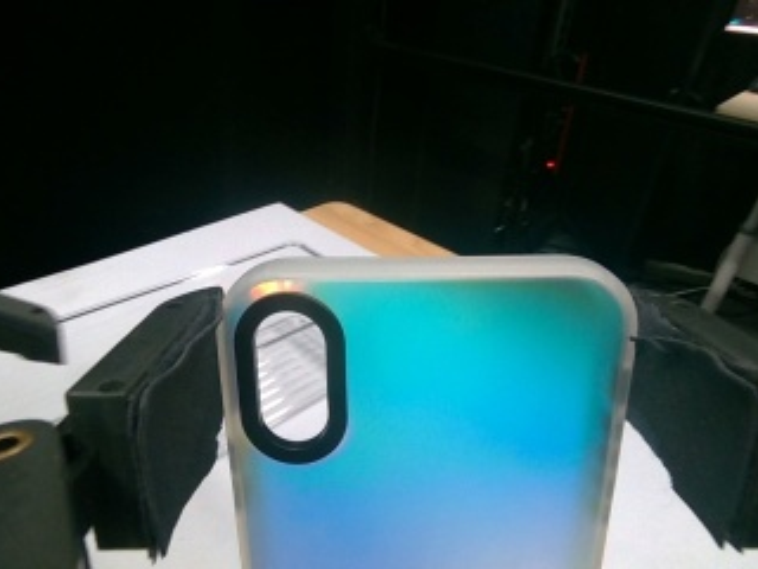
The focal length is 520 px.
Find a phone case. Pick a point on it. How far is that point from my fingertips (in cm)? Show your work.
Where the fingertips would meet: pixel (414, 314), depth ~ 11.2 cm
Phone case: pixel (453, 470), depth ~ 8.9 cm
Ahead = object depth - fingertip depth = 8.9 - 11.2 = -2.3 cm
Right of the fingertips ~ 0.5 cm
Down from the fingertips ~ 2.6 cm
Distance = sqrt(ahead**2 + right**2 + down**2) = sqrt((-2.3)**2 + 0.5**2 + 2.6**2) = 3.5 cm
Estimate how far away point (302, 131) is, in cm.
130.8
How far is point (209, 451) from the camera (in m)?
0.081
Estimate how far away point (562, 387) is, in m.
0.084
